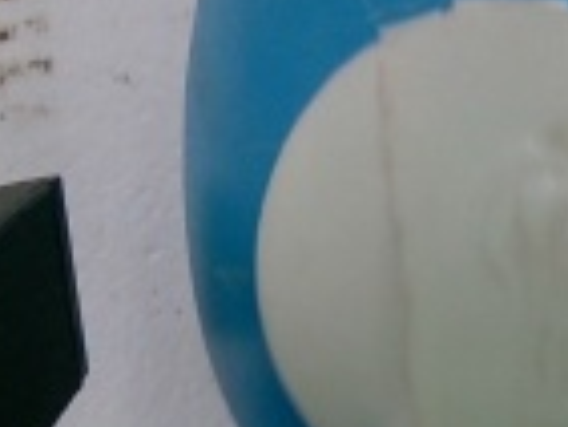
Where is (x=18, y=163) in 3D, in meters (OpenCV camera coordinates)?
(-0.070, -0.014, 0.247)

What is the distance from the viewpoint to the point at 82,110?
0.244m

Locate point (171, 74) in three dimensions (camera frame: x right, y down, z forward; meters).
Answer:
(-0.029, -0.038, 0.241)

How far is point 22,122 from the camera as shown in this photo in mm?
246

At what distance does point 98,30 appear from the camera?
0.242 meters

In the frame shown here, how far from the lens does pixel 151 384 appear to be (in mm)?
250

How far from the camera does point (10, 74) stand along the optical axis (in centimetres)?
24.5

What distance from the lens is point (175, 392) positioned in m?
0.250

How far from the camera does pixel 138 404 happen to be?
0.824ft

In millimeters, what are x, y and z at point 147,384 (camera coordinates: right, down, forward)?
(-36, 47, 251)

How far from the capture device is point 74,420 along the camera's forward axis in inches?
9.94

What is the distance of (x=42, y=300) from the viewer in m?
0.095
